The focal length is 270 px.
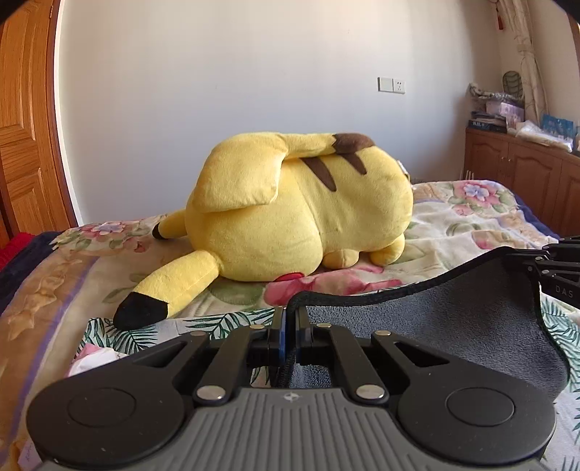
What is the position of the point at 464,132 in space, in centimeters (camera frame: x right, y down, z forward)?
(112.6, -77.8, 137.7)

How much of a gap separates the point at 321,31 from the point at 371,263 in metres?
1.284

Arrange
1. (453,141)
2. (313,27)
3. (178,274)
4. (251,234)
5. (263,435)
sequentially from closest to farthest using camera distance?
(263,435) < (178,274) < (251,234) < (313,27) < (453,141)

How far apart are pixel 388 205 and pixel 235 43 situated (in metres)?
1.206

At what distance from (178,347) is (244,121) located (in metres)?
1.344

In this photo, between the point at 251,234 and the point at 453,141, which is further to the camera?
the point at 453,141

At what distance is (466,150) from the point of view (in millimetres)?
1421

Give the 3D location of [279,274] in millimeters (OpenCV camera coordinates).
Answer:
(-19, 34, 393)

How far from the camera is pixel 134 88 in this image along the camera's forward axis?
1021mm

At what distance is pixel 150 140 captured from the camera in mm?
1179

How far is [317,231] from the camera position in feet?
1.321

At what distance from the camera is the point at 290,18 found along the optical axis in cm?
98.3

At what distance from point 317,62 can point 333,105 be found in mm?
249

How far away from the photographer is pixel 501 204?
2.118ft

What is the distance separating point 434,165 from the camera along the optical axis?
146.7 cm

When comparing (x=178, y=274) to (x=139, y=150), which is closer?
(x=178, y=274)

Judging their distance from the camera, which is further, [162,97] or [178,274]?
[162,97]

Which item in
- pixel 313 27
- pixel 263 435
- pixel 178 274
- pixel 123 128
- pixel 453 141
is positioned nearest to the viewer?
pixel 263 435

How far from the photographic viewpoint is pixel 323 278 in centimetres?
40.5

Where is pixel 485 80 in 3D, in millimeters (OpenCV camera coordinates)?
(1318, -1160, 1201)

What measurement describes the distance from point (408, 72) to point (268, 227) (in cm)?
144.8

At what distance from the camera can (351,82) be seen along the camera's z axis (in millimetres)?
1190

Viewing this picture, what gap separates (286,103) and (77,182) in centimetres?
128.1
